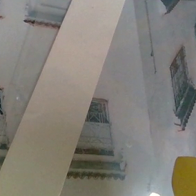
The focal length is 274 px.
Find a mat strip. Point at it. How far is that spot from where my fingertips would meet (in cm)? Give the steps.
Where the fingertips would meet: at (69, 169), depth ≈ 9.4 cm
Mat strip: at (73, 62), depth ≈ 12.0 cm
Ahead = object depth - fingertip depth = 12.0 - 9.4 = 2.6 cm
Right of the fingertips ≈ 0.2 cm
Down from the fingertips ≈ -3.7 cm
Straight-line distance = sqrt(ahead^2 + right^2 + down^2) = sqrt(2.6^2 + 0.2^2 + (-3.7)^2) = 4.5 cm
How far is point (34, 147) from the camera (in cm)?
10.6
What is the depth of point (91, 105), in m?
0.12
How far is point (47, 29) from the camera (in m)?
0.12
